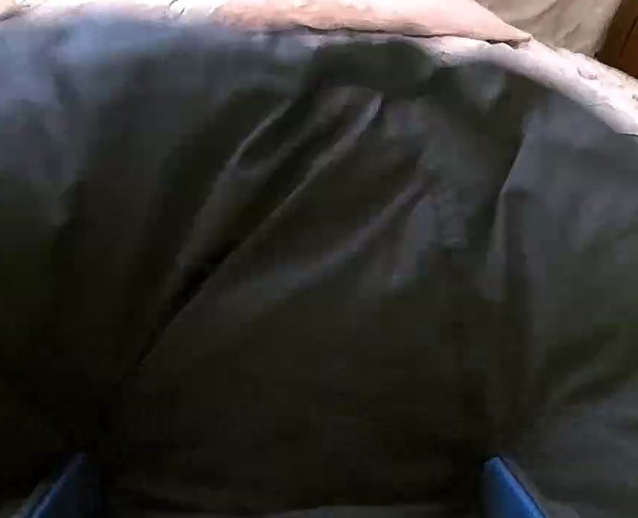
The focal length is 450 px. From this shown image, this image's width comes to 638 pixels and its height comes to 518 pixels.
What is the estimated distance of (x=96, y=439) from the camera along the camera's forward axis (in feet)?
0.333

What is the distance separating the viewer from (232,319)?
0.354 feet

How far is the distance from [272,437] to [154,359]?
0.035m

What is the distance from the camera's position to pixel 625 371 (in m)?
0.107

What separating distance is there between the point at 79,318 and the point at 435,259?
3.68 inches

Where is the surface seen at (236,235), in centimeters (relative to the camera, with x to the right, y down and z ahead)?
(-2.1, -0.6, 11.6)

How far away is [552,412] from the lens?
0.374 ft

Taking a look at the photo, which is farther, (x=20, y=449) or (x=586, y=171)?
(x=586, y=171)

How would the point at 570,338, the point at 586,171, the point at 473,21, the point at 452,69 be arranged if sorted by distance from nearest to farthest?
the point at 570,338 < the point at 586,171 < the point at 452,69 < the point at 473,21

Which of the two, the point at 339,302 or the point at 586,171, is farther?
the point at 586,171

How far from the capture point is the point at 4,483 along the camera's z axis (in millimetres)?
87

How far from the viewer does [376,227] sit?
0.124 metres

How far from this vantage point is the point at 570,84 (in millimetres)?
718

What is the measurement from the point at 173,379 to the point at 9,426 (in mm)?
45

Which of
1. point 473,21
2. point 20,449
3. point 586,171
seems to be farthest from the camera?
point 473,21

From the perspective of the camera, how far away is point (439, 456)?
11.1cm

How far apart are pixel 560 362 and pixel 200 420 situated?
10.1 centimetres

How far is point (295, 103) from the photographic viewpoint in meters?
0.135

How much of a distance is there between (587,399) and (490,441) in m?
0.032

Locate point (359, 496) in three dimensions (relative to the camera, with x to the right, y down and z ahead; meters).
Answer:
(0.011, 0.060, 0.105)

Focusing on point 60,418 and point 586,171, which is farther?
point 586,171

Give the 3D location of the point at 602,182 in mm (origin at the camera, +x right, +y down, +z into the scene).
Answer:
(100, -31, 138)

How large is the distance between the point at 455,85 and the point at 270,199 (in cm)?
9.8
